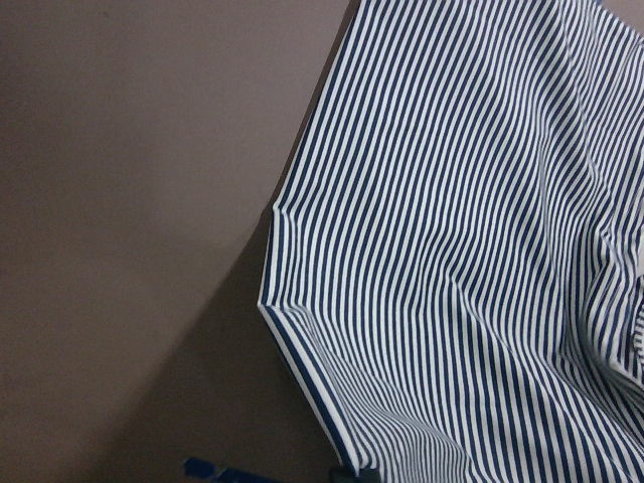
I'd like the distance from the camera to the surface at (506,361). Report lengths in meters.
0.32m

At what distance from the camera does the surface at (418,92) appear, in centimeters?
32cm

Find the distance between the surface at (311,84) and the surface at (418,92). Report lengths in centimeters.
8cm

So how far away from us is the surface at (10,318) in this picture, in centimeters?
24cm

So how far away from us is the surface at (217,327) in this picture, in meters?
0.28m

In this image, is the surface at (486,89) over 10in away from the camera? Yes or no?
Yes

